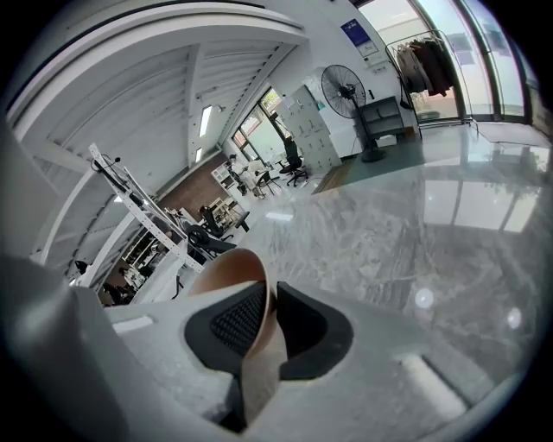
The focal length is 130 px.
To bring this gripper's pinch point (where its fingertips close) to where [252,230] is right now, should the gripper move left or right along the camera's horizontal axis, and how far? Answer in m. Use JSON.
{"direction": "left", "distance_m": 0.058}

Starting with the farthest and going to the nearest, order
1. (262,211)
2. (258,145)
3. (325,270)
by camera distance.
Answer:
(258,145) → (262,211) → (325,270)

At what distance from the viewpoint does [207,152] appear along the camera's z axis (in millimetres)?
4876

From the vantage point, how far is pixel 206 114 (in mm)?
2031

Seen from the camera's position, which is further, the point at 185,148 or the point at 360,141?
the point at 185,148

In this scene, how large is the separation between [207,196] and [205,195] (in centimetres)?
11.1

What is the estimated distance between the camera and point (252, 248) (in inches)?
13.31

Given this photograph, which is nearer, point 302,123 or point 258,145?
point 302,123

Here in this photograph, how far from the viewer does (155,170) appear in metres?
3.070

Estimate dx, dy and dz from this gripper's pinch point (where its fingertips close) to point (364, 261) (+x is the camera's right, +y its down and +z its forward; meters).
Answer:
(0.126, 0.004, 0.039)

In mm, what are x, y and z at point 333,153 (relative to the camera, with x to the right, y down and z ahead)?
(1237, -1312, 2358)

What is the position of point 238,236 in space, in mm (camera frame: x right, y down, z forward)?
(-876, 483, 3190)

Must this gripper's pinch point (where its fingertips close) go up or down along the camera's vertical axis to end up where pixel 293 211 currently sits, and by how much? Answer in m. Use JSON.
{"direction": "up", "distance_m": 0.069}

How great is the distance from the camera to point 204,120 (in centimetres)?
220.4

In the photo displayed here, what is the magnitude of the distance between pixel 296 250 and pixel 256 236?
0.547 feet

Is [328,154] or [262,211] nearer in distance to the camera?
[328,154]

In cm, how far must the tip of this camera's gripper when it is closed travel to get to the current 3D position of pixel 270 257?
16.6

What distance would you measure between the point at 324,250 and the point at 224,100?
4.044 m

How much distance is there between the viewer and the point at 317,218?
26.7 centimetres

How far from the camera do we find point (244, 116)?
12.164 ft

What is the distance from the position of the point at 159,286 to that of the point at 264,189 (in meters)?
3.839

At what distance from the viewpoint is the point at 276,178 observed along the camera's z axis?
4.466m

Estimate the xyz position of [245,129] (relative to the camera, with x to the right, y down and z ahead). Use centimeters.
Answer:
(-100.5, -328.7, 425.0)

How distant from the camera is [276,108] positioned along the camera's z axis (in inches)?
92.78

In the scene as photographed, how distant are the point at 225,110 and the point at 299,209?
4428mm

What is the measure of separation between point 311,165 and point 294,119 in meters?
1.118

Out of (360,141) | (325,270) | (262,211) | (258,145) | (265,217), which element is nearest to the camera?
(325,270)
